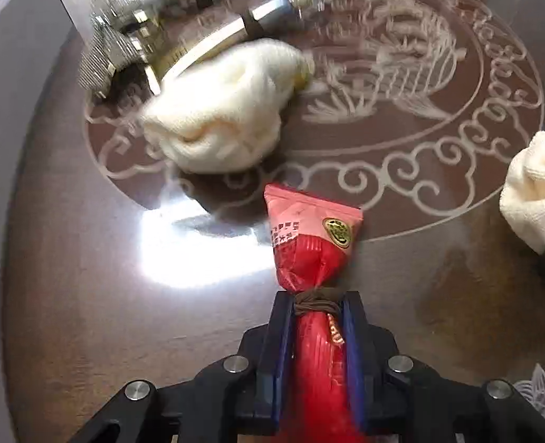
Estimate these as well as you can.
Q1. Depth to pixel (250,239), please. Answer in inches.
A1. 6.3 in, roughly.

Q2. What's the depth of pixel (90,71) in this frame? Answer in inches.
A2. About 7.4 in.

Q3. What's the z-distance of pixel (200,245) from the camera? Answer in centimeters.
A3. About 16.1 cm from the camera.

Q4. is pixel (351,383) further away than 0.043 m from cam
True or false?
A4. True.

